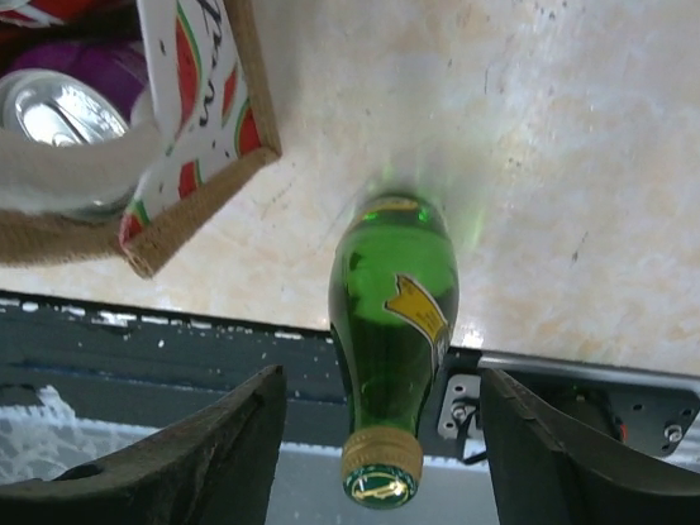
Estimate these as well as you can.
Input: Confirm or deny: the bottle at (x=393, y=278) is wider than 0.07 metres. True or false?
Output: False
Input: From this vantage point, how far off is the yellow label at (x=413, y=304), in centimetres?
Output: 21.2 centimetres
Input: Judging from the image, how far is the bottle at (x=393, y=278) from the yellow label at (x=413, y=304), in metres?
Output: 0.015 metres
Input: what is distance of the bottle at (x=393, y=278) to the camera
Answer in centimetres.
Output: 21.8 centimetres
